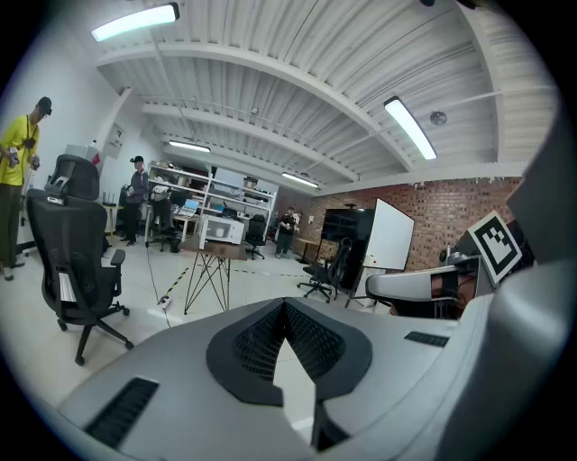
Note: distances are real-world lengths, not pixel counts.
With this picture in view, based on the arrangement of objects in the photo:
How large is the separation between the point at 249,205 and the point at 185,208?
175.3 centimetres

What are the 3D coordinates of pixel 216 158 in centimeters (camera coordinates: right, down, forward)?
(-221.7, -218.7, 377.1)

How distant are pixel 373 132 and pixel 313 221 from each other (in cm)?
349.7

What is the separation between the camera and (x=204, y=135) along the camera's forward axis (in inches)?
111.88

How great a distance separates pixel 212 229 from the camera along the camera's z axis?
1380 millimetres

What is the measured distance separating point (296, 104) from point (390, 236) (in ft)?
7.834

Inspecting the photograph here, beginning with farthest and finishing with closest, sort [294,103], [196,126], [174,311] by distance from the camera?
[196,126]
[294,103]
[174,311]

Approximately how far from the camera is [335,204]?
398.4 cm

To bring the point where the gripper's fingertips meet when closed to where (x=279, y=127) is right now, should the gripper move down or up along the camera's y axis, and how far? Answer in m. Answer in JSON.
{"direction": "up", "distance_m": 2.000}

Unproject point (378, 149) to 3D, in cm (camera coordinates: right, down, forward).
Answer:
(175.6, -149.8, 211.4)

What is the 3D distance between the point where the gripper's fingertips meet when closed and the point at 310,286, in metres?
2.458

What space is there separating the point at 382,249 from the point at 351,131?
2003mm

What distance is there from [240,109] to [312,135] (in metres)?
1.425

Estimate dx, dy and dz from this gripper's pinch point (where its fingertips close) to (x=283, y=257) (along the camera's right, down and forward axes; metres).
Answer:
(-0.115, 0.921, 4.303)

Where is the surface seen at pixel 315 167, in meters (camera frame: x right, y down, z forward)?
(0.841, -1.751, 3.679)

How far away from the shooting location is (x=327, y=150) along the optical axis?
2.729 m

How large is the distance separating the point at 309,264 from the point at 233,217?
2718mm

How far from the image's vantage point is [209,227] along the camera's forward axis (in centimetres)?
136.4

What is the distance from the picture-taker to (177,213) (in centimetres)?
253.1

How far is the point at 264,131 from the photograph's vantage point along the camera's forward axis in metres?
2.371

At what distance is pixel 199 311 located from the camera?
3.714ft

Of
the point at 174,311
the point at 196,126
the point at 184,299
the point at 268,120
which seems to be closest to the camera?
the point at 174,311

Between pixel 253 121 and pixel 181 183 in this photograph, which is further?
pixel 181 183

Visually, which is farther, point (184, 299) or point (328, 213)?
point (328, 213)

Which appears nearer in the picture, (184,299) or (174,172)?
(184,299)

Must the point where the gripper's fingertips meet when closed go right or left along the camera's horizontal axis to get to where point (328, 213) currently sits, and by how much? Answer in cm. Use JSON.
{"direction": "right", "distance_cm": 92.9}

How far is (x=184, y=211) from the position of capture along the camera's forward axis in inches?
104.70
